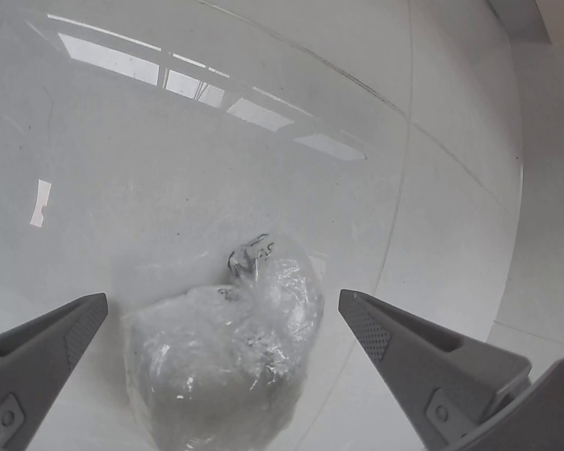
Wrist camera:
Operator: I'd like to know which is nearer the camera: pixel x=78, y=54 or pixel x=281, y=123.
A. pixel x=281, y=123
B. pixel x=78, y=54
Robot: B.
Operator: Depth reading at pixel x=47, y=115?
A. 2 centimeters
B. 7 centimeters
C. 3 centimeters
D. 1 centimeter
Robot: B.
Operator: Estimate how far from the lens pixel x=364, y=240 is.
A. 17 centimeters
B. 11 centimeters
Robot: A.
